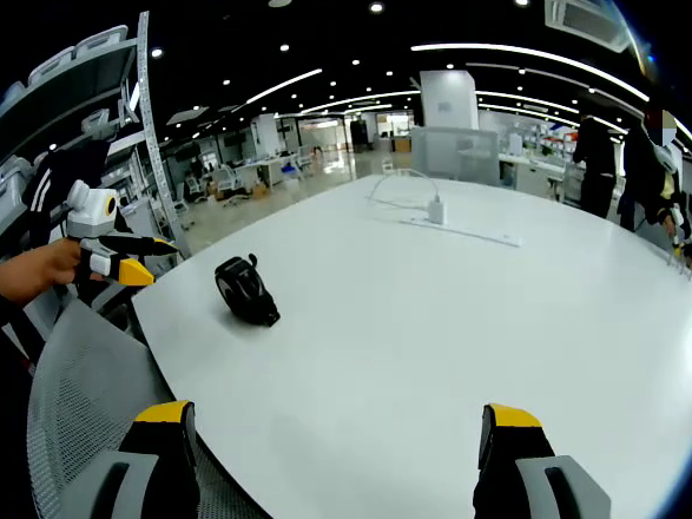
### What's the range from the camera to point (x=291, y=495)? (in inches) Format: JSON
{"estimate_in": 5.1}

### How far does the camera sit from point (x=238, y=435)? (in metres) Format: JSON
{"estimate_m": 0.181}

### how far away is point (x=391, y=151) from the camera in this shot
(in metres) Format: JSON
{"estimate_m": 5.034}

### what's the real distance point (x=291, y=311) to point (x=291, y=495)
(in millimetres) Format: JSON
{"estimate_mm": 245}

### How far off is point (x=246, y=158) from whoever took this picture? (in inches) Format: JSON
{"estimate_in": 197.5}

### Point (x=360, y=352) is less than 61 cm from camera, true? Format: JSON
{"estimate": true}

